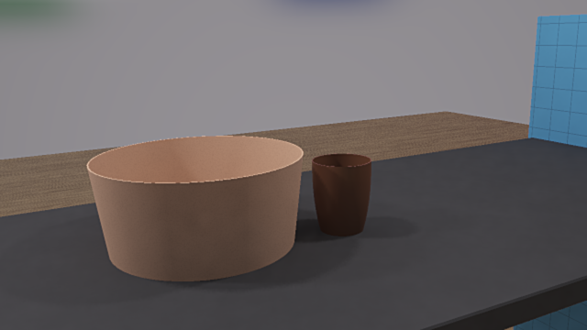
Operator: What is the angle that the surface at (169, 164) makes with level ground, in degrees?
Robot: 83
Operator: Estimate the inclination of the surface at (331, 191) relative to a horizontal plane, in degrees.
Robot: 87
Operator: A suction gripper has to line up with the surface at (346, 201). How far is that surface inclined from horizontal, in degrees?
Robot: 85
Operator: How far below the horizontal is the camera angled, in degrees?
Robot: 14
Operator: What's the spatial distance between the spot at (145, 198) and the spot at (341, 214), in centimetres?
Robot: 25
